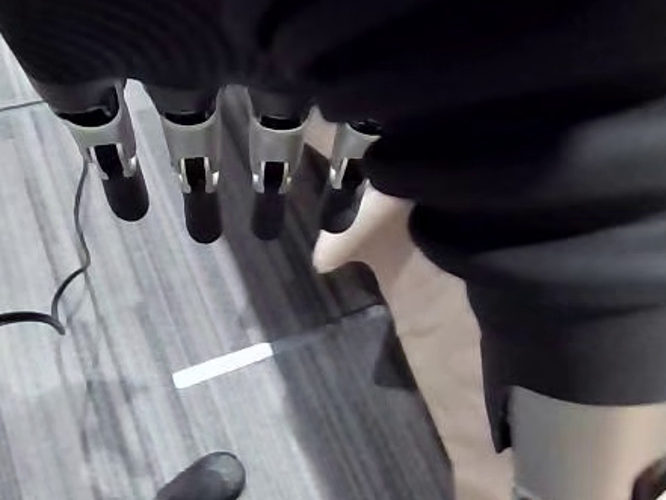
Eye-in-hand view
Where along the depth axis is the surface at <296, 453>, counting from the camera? about 0.570m
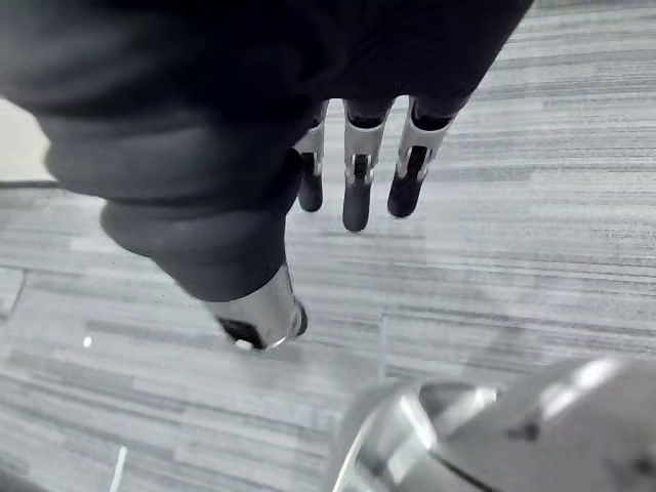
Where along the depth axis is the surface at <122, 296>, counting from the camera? about 0.741m
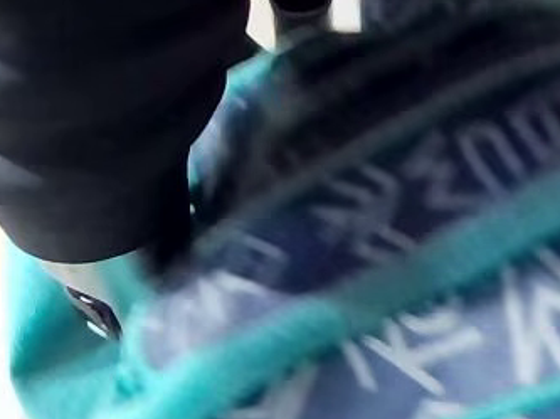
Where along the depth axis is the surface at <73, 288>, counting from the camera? about 0.093m
